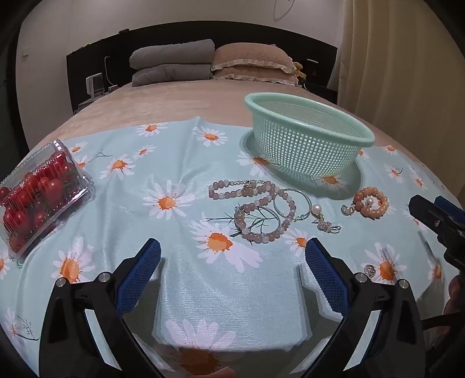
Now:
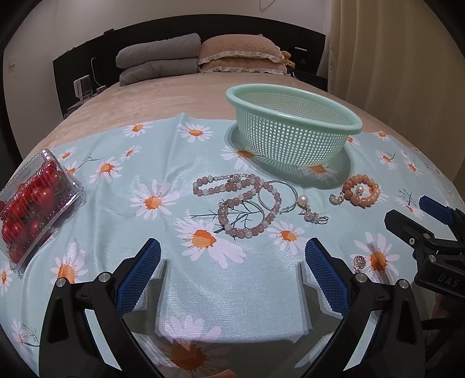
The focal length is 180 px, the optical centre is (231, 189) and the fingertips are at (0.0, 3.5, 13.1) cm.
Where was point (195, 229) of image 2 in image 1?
[210, 232]
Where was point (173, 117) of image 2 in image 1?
[188, 120]
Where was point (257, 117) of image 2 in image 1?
[275, 124]
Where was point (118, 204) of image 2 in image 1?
[130, 202]
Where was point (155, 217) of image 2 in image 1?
[168, 217]
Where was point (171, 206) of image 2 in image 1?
[186, 208]
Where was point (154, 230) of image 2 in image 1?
[168, 230]
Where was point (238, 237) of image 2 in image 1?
[254, 242]
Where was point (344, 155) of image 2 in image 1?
[355, 168]
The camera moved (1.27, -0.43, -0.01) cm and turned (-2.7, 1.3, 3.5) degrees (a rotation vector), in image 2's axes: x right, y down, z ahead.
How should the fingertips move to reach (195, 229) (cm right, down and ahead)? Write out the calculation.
Match in image 1: (210, 232)
Lens distortion: too large to triangulate
Estimated depth ≈ 15.2 cm
Right of the camera ≈ -3.2 cm
Down from the camera ≈ 3.5 cm
From the fingertips = (right, down, depth) - fingertips = (-3.2, 3.5, 15.2) - (0.0, 3.5, 13.1) = (-3.2, 0.0, 2.1) cm
Between the fingers? no
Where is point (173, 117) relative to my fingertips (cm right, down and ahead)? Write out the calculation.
Match in image 1: (188, 120)
Lens distortion: small
With the camera's turn undone = (188, 120) rotated by (2.7, -1.3, -3.5) degrees = (178, 113)
Parallax in x = 178 - 173 = 5 px, too small to triangulate
Estimated depth ≈ 30.7 cm
Right of the camera ≈ -10.9 cm
Down from the camera ≈ -13.5 cm
From the fingertips = (right, down, depth) - fingertips = (-10.9, -13.5, 30.7) - (0.0, 3.5, 13.1) = (-10.9, -17.0, 17.6) cm
Between the fingers? no
